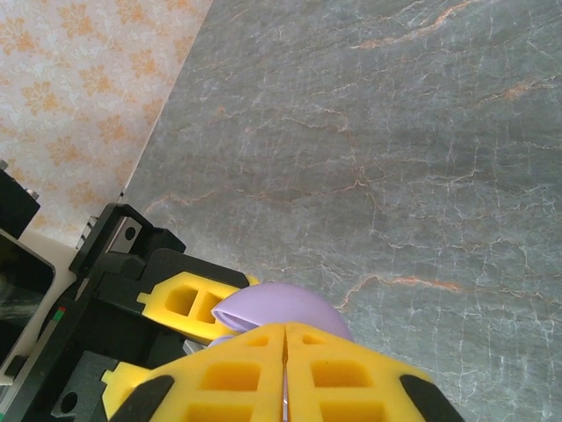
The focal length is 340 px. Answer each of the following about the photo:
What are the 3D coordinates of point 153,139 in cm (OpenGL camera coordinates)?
(-24.1, 12.6, -62.8)

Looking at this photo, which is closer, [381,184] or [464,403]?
[464,403]

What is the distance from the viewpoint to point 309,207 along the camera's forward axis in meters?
0.38

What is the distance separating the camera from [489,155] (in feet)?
0.92

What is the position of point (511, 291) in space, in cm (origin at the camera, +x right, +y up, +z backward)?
(16.5, -6.0, -24.7)

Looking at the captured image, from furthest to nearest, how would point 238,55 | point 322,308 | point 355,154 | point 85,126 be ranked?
point 85,126
point 238,55
point 355,154
point 322,308

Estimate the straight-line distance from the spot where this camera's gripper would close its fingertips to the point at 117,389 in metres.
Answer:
0.06

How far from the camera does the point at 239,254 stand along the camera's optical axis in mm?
421

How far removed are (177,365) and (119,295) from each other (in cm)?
7.0

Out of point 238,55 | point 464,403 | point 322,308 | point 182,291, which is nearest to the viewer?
point 322,308

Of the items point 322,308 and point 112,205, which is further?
point 112,205

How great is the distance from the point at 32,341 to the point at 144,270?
0.05m

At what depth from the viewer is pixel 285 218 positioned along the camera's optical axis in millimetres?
391

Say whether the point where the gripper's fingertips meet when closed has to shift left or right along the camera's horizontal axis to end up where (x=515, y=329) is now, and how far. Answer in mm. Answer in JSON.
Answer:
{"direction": "right", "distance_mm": 163}

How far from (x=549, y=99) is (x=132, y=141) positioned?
26.88 inches

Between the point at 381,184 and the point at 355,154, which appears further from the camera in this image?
the point at 355,154

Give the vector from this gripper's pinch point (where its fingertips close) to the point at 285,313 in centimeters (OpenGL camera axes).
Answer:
(0.0, 0.5, -0.5)

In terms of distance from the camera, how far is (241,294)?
105 mm

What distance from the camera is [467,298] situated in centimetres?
26.3

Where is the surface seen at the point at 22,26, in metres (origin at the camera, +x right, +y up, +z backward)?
(-0.406, 0.280, -0.528)

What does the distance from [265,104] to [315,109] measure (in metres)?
0.09

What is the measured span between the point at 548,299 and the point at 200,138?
1.528 feet

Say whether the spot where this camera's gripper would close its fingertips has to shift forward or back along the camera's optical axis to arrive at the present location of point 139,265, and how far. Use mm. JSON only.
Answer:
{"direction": "forward", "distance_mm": 37}

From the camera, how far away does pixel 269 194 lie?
0.42 meters

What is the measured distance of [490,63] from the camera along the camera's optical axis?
29.7cm

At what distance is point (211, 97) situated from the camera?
54.7 cm

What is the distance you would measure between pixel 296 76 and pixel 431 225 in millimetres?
261
